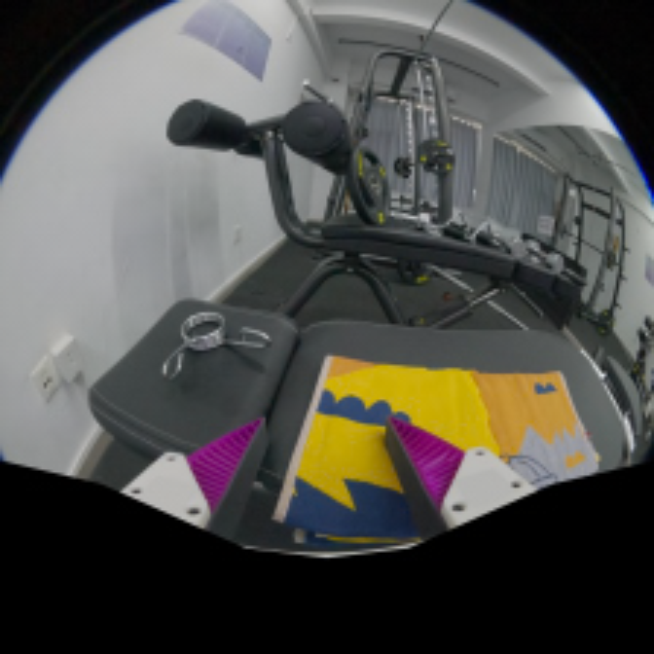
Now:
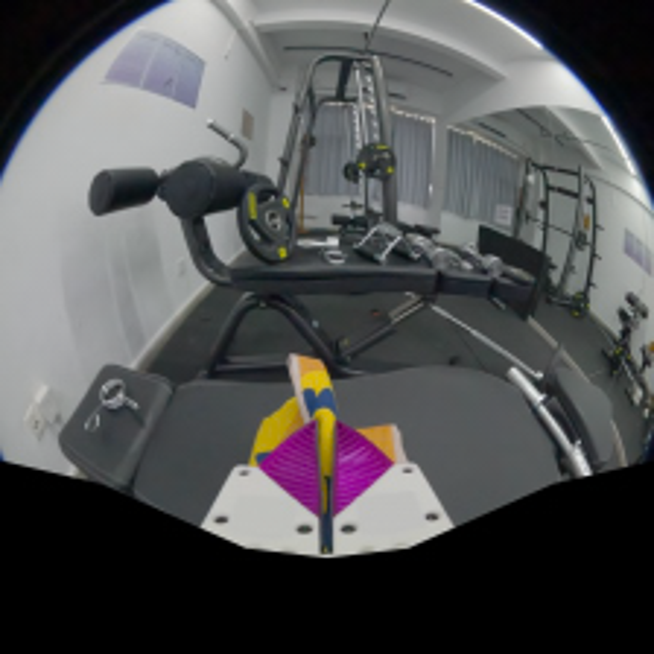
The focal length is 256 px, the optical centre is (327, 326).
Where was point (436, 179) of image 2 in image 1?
[480, 184]
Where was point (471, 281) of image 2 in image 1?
[540, 273]
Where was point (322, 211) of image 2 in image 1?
hidden
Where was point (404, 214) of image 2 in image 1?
hidden
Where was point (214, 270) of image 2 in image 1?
[301, 229]
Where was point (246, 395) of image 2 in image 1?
[404, 335]
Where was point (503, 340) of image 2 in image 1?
hidden
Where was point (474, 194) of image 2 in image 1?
[515, 202]
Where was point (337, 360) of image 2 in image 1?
hidden
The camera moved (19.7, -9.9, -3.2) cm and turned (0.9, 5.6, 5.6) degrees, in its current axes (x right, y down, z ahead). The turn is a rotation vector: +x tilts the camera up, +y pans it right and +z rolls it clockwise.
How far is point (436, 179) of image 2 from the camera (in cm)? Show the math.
In image 1: (480, 184)
Lens distortion: too large to triangulate
Depth ≈ 386.4 cm
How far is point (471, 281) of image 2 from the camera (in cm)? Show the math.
In image 1: (540, 273)
Lens distortion: too large to triangulate
Depth ≈ 78.1 cm
